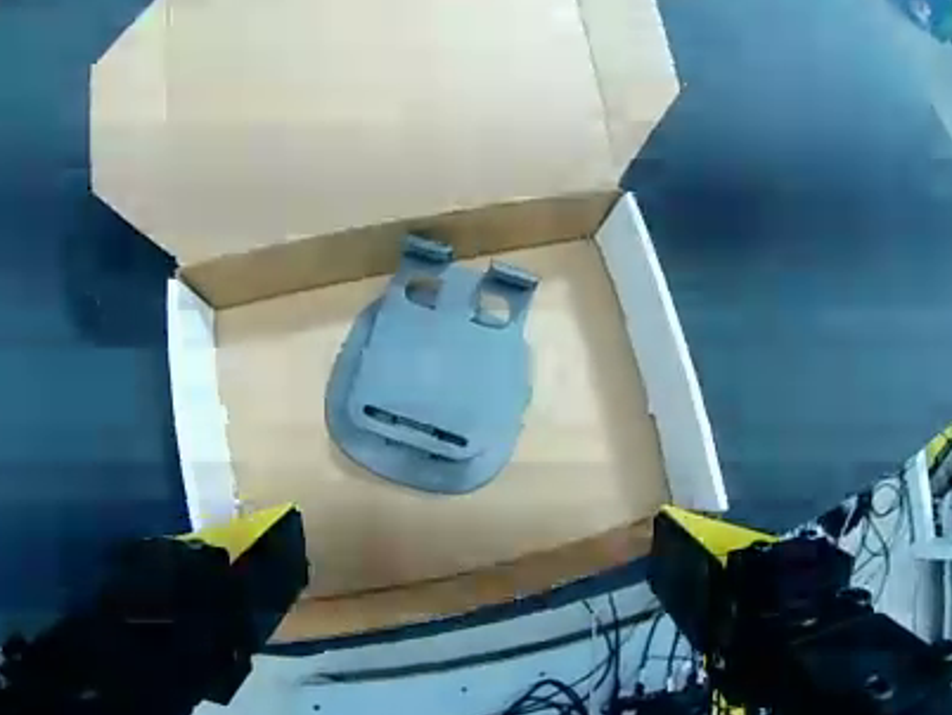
Is the stand @ x=429, y=396 small enough across to fit between gripper fingers set to 5 cm?
Nope.

Direction in the image for moving the lid to the stand @ x=429, y=396? Answer up or down.
Down.

